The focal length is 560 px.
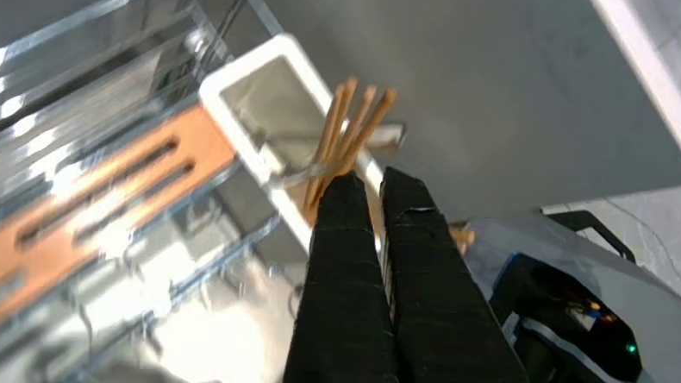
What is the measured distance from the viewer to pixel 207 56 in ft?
1.697

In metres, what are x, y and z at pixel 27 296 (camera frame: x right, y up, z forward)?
(-0.206, -0.068, 0.354)

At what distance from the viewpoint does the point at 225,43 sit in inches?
19.05

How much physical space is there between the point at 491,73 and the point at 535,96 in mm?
31

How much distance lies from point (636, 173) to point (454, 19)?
0.421 ft

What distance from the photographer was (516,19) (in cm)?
29.1

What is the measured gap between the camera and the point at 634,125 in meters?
0.275

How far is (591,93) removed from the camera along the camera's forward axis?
0.283 meters

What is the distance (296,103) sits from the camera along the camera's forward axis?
1.406 feet

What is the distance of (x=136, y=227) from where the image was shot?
1.253 feet

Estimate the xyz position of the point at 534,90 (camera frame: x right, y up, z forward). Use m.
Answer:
(0.105, 0.055, 0.311)

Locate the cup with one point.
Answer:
[251,116]

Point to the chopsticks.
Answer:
(353, 130)

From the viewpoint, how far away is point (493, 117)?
1.152ft
